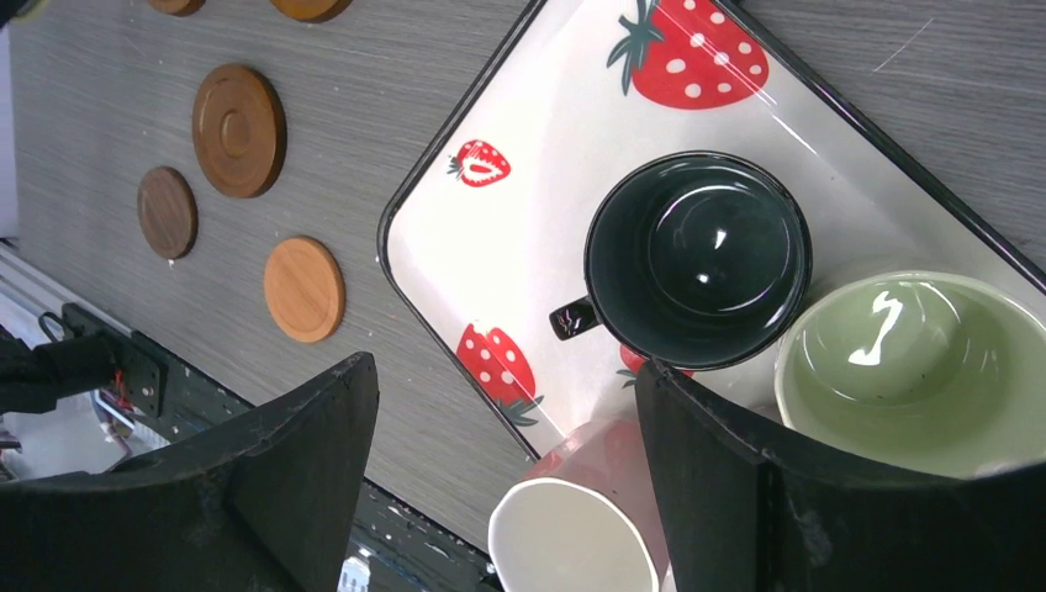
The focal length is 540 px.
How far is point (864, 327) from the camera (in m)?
0.262
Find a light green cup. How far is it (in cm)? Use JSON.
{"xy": [909, 376], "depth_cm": 25.7}
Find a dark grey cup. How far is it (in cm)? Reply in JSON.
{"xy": [698, 259], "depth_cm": 29.5}
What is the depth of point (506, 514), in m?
0.253
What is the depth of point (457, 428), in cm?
40.4
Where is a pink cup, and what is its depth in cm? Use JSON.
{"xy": [575, 535], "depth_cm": 25.3}
